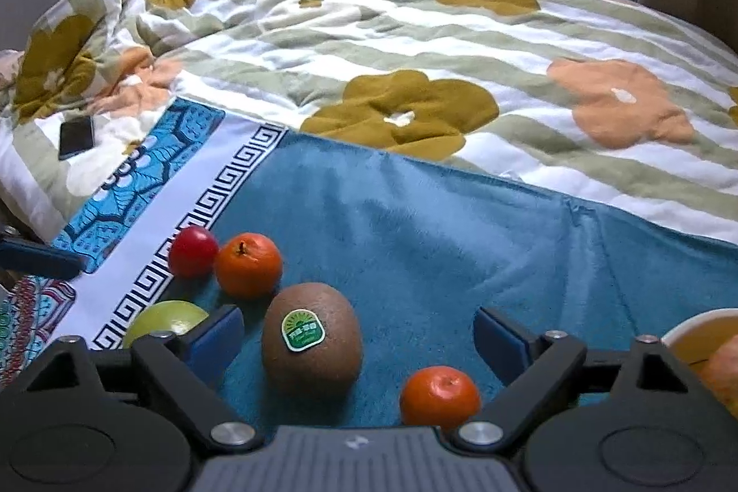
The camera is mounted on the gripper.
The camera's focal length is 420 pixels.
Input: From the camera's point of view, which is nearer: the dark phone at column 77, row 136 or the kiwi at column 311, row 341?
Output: The kiwi is closer.
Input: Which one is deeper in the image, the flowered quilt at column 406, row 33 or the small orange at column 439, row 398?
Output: I'd go with the flowered quilt.
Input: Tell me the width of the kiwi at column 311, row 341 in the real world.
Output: It measures about 4.8 cm.
